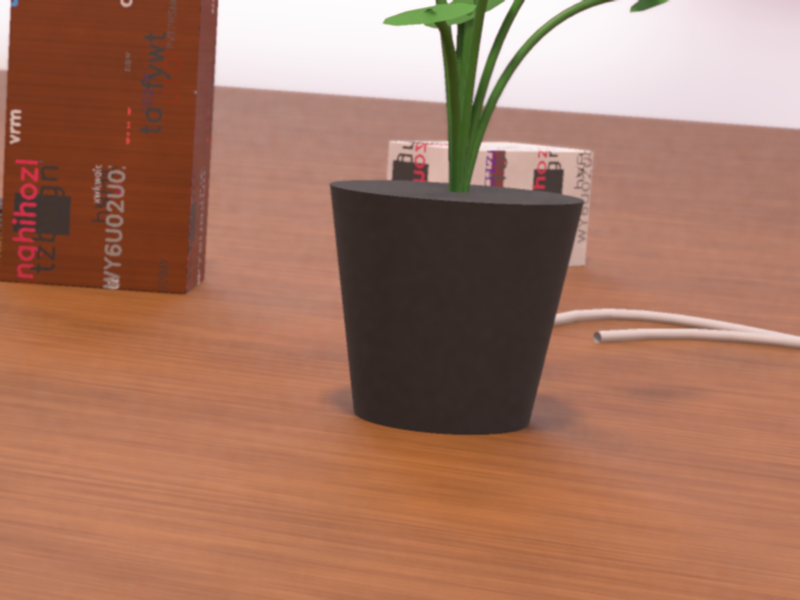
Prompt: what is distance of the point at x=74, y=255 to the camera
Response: 1.03 metres

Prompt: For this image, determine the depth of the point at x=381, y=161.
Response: 2.39 metres

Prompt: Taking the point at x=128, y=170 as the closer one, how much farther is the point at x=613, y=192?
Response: 1.07 metres

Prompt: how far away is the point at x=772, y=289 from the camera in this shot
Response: 1.24 metres

